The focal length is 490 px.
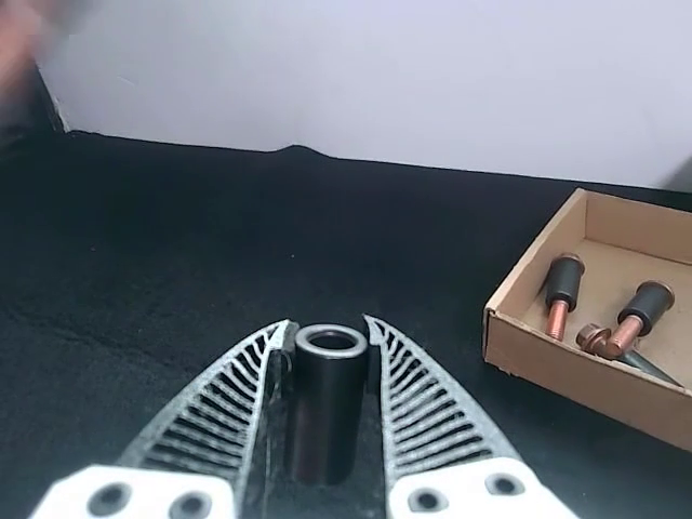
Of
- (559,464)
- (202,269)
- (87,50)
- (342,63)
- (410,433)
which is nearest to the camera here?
(410,433)

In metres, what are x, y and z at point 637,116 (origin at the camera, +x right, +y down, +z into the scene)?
(0.230, -0.118, 0.401)

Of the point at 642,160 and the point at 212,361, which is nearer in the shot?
the point at 212,361

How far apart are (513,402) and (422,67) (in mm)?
317

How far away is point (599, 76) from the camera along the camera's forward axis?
1.298 ft

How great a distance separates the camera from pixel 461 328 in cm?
31.2

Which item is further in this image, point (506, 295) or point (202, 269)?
point (202, 269)

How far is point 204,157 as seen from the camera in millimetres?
583

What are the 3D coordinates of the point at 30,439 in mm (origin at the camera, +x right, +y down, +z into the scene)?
(-184, 102, 275)

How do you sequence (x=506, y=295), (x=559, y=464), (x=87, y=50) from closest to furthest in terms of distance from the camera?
(x=559, y=464)
(x=506, y=295)
(x=87, y=50)

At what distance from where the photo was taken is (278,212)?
1.501 feet

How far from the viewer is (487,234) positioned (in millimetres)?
395

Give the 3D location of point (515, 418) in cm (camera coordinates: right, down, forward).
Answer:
(8.3, 8.3, 25.5)

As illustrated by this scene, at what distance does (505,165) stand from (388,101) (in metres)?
0.131

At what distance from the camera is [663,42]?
1.195ft

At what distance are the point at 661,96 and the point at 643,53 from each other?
0.038m

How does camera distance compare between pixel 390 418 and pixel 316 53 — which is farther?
pixel 316 53

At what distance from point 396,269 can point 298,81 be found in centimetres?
26.0

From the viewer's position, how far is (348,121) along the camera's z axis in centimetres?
51.7

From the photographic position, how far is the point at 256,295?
0.359 metres

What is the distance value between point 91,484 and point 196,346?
25.8 centimetres

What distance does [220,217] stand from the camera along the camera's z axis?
459 millimetres

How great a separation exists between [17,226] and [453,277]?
43.0 cm
